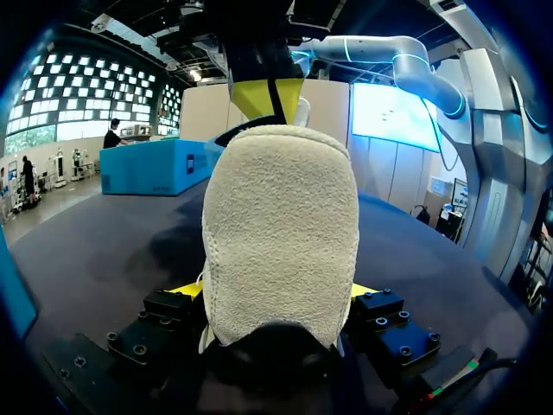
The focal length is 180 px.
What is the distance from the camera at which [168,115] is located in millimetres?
4804

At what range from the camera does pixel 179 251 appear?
0.195 metres

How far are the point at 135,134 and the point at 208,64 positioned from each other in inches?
129.99

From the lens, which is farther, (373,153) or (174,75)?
(174,75)

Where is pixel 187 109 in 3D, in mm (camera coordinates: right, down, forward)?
(-1332, -1558, 2229)

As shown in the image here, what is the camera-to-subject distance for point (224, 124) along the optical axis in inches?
89.58

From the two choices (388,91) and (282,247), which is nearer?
(282,247)

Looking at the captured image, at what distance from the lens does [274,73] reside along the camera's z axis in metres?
0.089

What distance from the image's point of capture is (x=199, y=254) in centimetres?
19.5

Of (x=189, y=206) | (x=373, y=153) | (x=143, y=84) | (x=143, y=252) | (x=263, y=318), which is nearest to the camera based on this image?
(x=263, y=318)

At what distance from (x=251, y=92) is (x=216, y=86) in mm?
2785

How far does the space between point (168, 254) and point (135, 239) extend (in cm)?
7.2

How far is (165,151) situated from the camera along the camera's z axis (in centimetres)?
36.6

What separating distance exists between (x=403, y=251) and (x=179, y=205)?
42.8 cm

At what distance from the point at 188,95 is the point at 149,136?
1696mm

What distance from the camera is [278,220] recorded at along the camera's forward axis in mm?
55

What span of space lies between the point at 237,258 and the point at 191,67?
670.6 cm

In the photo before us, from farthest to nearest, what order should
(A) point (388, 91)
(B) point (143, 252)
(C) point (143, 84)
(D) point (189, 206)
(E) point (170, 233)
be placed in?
1. (C) point (143, 84)
2. (A) point (388, 91)
3. (D) point (189, 206)
4. (E) point (170, 233)
5. (B) point (143, 252)

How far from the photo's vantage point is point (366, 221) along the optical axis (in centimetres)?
34.6

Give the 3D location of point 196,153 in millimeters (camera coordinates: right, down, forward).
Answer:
(-247, -185, 520)

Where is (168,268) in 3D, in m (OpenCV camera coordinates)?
(-0.111, 0.059, 0.161)

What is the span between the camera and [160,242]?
204mm

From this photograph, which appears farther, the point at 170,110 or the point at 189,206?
the point at 170,110
